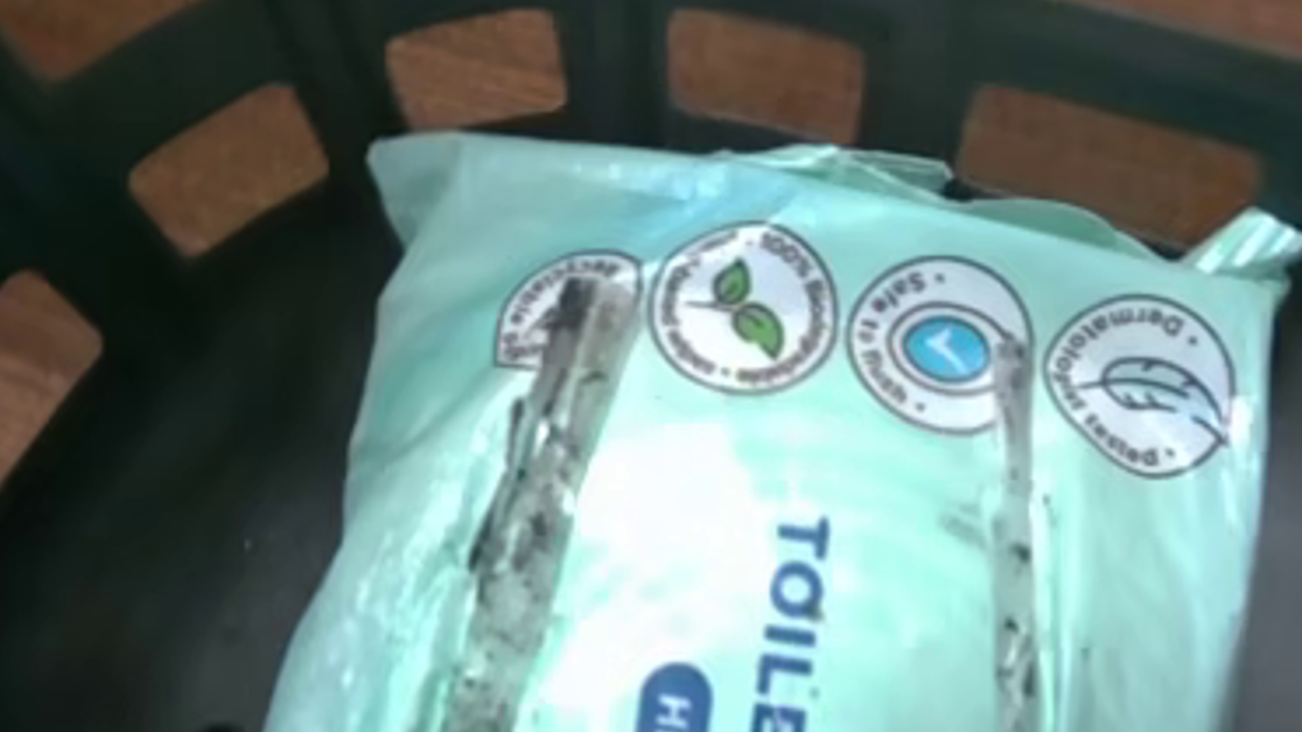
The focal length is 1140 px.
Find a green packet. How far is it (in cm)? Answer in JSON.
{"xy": [747, 730], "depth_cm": 7.2}
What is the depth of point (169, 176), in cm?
10.0
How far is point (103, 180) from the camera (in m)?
0.096
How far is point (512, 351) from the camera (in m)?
0.084
